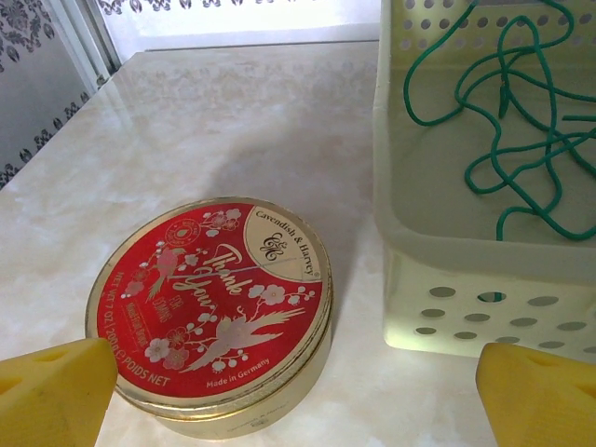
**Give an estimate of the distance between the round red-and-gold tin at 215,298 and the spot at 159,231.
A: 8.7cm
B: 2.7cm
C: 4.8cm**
C

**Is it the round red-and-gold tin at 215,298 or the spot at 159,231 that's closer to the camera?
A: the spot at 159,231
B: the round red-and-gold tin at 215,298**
B

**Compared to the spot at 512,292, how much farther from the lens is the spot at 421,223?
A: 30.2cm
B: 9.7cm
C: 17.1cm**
B

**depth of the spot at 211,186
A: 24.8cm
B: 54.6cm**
A

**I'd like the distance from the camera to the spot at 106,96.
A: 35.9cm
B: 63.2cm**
A

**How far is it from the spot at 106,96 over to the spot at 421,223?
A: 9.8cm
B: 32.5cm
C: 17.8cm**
B

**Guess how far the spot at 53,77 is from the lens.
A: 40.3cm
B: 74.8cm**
A

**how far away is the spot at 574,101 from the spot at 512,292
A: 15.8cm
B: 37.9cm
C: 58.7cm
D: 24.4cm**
D

